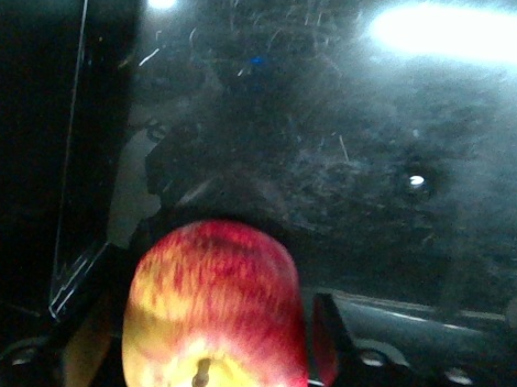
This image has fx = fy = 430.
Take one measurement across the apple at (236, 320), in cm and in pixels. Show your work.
Real size ~ 6.0 cm
Edges: (123, 320), (303, 320)
Apparent size = 303 - 123 = 180 px
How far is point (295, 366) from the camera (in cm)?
13.3
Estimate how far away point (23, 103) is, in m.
0.18
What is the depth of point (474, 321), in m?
0.19
